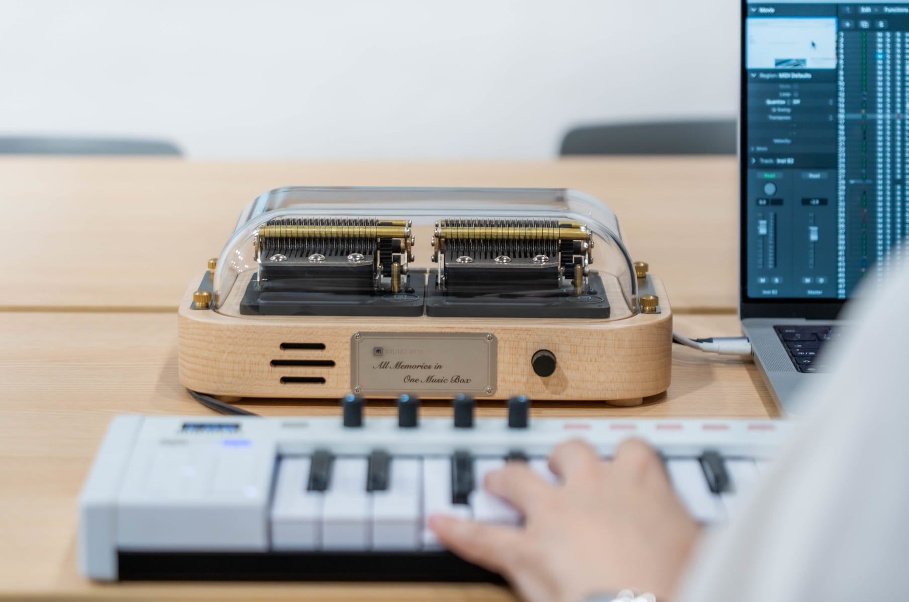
As for the clear acrylic cover at pixel (427, 255) and the white piano key at pixel (399, 508), the farther away is the clear acrylic cover.
Straight-line distance, the white piano key at pixel (399, 508) to the midi keyboard at pixel (352, 488): 2.5 centimetres.
Taking depth into account, the clear acrylic cover at pixel (427, 255) and the metal nameplate at pixel (423, 363) are 9.5 centimetres apart.
Measured from the camera, the midi keyboard at pixel (352, 488) is 63.0 centimetres away.
Between the point at (818, 431) and the point at (256, 439), the one that comes first in depth is the point at (818, 431).
